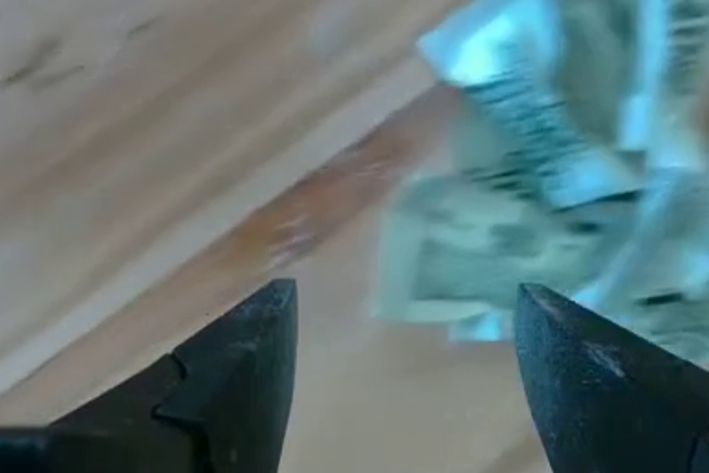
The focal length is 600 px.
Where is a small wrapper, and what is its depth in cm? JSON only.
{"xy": [491, 50], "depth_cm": 13.2}
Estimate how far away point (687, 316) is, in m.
0.172
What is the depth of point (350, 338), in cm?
15.0
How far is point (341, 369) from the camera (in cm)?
15.2
